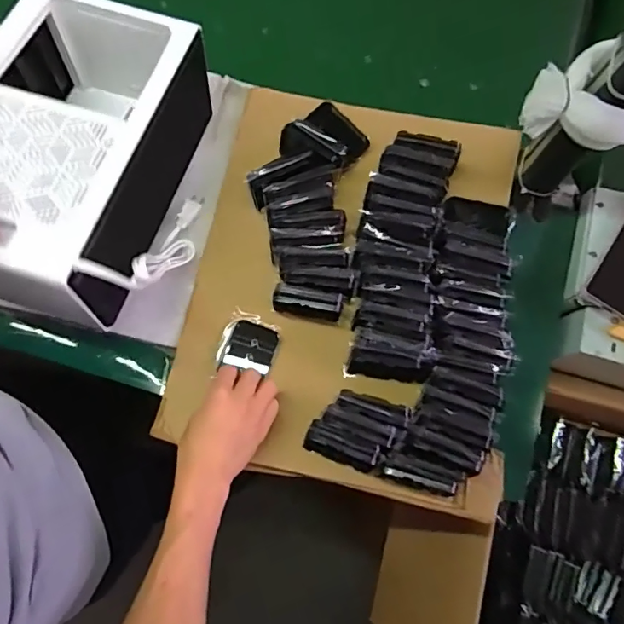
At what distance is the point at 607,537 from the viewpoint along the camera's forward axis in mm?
749

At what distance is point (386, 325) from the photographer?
1.901 feet

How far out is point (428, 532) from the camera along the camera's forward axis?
743 mm

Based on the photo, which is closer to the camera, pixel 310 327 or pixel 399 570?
pixel 310 327

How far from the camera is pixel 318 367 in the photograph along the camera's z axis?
24.42 inches

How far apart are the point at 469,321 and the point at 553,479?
13.55 inches

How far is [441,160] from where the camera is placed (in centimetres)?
61.4

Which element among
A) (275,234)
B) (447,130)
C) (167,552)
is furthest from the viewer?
(447,130)

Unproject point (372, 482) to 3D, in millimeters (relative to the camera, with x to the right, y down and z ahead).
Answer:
(70, 196, 582)

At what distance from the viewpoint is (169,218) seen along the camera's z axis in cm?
64.9

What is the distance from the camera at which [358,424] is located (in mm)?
547

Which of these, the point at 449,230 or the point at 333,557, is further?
the point at 333,557

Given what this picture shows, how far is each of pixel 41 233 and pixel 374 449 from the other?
1.294ft

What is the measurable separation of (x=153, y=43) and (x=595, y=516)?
0.90m

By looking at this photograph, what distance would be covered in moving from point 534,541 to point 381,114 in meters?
0.66

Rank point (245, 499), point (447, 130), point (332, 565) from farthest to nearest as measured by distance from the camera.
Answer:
point (245, 499)
point (332, 565)
point (447, 130)

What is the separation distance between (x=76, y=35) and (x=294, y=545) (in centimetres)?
139.3

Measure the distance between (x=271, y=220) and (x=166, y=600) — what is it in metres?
0.40

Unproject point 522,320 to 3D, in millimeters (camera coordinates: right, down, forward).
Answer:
(278, 11, 663)

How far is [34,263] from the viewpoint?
0.45 metres

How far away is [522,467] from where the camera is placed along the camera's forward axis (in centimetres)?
59.7

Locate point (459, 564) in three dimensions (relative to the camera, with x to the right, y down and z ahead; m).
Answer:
(0.198, 0.338, 0.676)

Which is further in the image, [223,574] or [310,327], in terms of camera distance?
[223,574]
